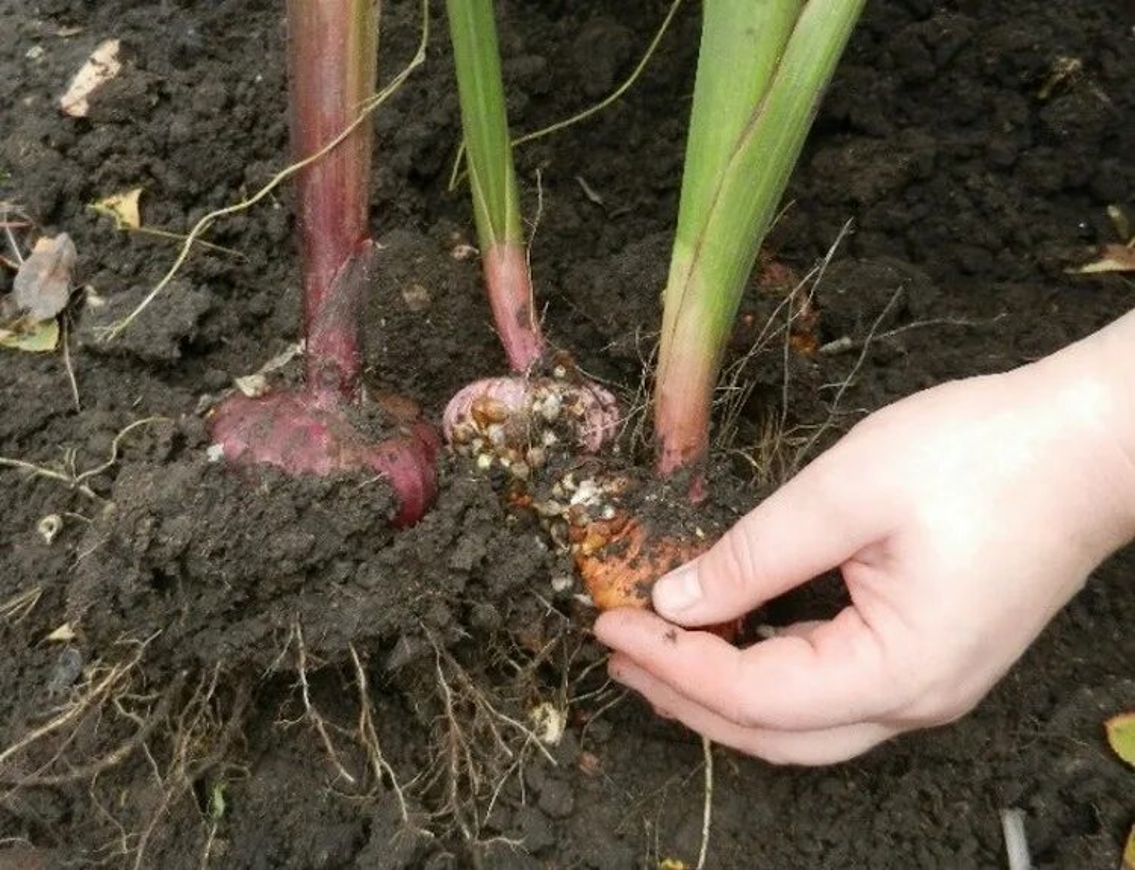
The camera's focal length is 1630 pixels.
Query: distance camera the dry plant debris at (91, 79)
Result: ~50.8cm.
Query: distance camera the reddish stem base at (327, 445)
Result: ~42.6cm.
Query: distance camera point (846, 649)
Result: ~38.2cm.
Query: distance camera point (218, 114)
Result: ~50.6cm.
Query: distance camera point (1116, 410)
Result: ~37.5cm.
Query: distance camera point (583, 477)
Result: ~43.7cm.
